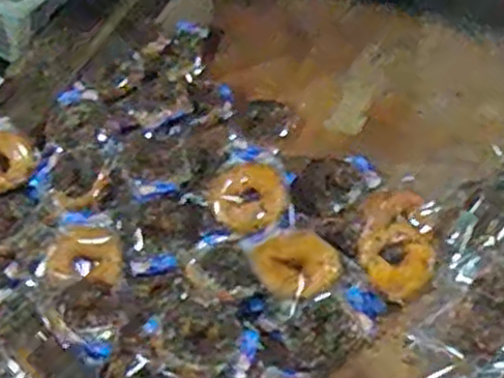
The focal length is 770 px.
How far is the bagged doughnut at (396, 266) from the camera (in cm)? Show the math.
Opposite edges: (399, 220), (399, 304)
Physical span ~ 10.0 cm
Span in pixels = 304 - 220 = 84 px
Depth = focal length * physical span / span in pixels = 770 * 10.0 / 84 = 91.7 cm
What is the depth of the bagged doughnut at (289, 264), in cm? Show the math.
Opposite edges: (250, 264), (341, 264)
Physical span ~ 10.6 cm
Span in pixels = 341 - 250 = 91 px
Depth = focal length * physical span / span in pixels = 770 * 10.6 / 91 = 89.7 cm
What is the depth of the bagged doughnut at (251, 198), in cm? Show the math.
Opposite edges: (207, 198), (287, 198)
Physical span ~ 10.0 cm
Span in pixels = 287 - 207 = 80 px
Depth = focal length * physical span / span in pixels = 770 * 10.0 / 80 = 96.2 cm
